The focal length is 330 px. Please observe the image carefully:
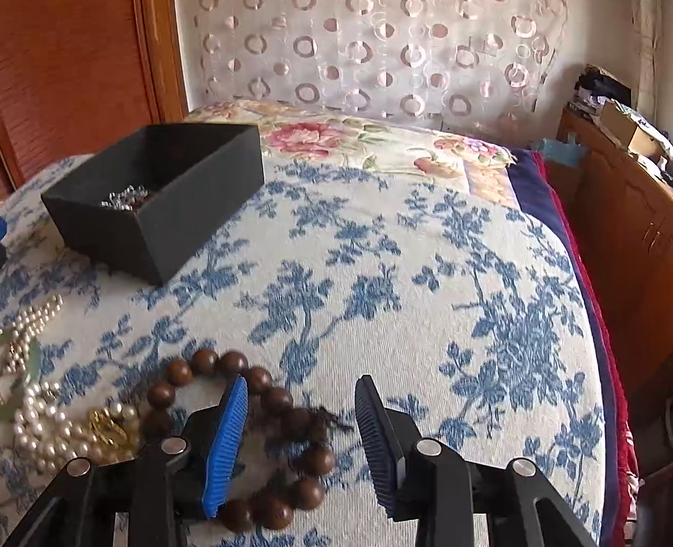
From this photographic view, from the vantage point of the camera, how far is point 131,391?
0.423 feet

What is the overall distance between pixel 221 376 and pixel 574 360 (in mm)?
200

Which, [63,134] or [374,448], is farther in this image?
[63,134]

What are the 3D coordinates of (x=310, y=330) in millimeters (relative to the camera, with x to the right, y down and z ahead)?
(-13, 29, 163)

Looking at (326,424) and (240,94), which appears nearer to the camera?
(326,424)

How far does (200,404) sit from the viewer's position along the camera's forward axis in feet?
0.42

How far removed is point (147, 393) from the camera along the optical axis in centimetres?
12.1

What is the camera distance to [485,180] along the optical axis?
0.94 metres

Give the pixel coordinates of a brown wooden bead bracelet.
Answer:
[270,408]

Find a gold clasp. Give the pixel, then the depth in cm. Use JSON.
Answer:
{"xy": [109, 426], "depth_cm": 10.6}

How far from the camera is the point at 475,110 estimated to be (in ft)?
5.46

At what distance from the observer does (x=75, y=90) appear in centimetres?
69.5

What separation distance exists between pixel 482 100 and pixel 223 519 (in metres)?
2.10

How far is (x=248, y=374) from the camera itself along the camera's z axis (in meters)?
0.13

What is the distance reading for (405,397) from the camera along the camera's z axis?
0.14 meters

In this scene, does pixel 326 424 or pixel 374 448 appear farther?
pixel 326 424

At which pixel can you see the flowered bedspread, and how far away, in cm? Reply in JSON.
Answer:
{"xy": [356, 137], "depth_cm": 109.8}

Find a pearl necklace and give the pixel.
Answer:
[52, 423]

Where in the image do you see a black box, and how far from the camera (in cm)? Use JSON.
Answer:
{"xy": [196, 194], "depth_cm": 18.0}

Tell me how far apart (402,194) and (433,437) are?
19.2 cm

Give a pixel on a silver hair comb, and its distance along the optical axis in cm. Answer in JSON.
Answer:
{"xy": [124, 196], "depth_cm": 23.7}

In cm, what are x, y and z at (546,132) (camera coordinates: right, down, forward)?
(132.2, -89.4, 158.8)

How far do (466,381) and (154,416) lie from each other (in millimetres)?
146
